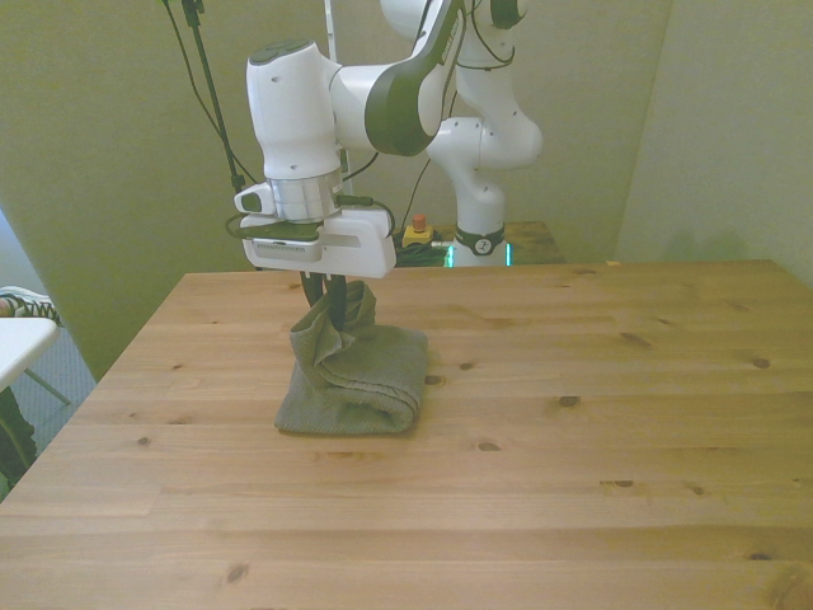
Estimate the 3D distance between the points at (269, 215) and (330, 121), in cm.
13.3
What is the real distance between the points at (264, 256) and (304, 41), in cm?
25.7
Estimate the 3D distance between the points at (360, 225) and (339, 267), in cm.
6.6
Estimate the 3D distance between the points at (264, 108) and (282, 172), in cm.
6.5
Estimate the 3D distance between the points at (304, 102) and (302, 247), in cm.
17.2
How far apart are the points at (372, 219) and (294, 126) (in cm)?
12.8
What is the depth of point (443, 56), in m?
0.584
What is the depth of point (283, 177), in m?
0.543
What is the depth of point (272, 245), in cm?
63.1
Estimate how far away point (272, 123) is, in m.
0.515
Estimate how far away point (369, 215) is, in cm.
57.3
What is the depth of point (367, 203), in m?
0.566
